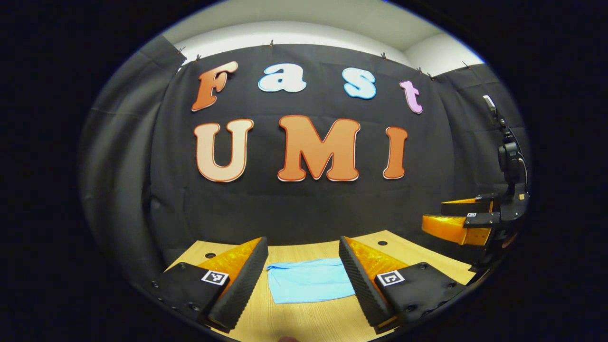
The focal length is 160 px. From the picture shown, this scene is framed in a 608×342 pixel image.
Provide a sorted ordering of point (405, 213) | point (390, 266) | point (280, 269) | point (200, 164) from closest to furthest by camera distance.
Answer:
1. point (390, 266)
2. point (280, 269)
3. point (200, 164)
4. point (405, 213)

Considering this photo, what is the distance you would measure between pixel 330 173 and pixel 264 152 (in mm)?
325

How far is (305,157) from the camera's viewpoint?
0.687 m

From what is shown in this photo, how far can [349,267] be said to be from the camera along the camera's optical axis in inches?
3.77

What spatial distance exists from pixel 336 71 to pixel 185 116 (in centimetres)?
92.2

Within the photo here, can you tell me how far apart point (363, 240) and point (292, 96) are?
3.013 ft

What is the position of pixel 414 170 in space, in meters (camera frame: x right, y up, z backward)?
(0.676, 0.023, -0.737)

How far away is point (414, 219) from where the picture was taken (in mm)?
784

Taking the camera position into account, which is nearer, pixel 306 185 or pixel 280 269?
pixel 280 269

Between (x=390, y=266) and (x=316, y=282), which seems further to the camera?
(x=316, y=282)

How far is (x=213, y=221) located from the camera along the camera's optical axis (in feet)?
2.232

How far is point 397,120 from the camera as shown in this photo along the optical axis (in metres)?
0.699

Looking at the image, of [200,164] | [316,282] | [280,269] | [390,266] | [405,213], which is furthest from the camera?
[405,213]

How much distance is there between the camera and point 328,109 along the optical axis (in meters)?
0.677

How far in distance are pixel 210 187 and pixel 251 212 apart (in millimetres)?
256

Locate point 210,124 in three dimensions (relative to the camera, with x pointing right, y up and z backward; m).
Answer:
(-0.477, 0.289, -0.639)

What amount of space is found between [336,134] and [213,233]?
0.880 m

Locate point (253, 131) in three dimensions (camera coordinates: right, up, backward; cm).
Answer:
(-23.2, 22.6, -66.1)

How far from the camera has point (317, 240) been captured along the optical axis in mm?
745

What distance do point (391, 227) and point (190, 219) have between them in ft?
3.983

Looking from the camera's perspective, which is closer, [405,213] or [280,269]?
[280,269]

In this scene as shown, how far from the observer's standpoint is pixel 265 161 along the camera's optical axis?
2.217 feet

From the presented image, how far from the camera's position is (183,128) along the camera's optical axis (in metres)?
0.638
